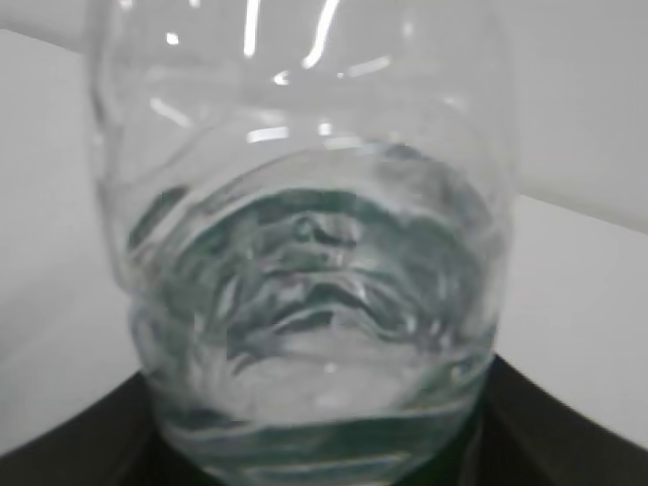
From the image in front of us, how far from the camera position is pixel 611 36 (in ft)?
1.14

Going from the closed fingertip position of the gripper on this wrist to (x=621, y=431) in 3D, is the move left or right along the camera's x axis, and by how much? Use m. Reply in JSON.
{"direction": "right", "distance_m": 0.162}

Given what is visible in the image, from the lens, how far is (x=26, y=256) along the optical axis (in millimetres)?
341

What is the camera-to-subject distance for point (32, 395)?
0.866 feet

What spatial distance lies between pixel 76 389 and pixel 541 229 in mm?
349

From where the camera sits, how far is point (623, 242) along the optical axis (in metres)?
0.40

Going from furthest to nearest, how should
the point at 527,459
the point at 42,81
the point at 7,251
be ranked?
the point at 42,81
the point at 7,251
the point at 527,459

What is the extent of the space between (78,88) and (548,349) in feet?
1.68

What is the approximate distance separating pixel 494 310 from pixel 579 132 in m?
0.17

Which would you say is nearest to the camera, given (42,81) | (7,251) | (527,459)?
(527,459)

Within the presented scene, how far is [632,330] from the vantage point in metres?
0.33

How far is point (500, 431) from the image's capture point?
0.07 m

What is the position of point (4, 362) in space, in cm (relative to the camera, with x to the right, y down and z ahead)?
(-17.8, 7.6, 27.6)

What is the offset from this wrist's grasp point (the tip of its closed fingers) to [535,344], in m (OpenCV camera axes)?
(0.133, 0.051, 0.196)

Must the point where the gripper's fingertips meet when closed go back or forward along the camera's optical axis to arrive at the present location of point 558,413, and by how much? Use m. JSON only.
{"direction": "back", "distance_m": 0.045}

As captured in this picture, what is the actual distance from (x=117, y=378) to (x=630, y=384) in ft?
0.97

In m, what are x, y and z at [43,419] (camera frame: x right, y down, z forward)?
(-0.144, 0.099, 0.254)

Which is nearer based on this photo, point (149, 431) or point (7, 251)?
point (149, 431)

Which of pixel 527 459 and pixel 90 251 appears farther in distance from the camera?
pixel 90 251

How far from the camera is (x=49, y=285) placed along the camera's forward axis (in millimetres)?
324

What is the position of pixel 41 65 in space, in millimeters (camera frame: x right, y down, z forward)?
(-328, -183, 576)

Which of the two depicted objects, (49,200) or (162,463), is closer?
(162,463)

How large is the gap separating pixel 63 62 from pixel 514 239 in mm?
536

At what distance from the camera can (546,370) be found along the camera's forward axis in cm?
30.2

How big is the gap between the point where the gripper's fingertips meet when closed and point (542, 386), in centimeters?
22.5

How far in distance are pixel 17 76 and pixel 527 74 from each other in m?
0.52

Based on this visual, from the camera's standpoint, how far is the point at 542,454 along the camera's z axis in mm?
64
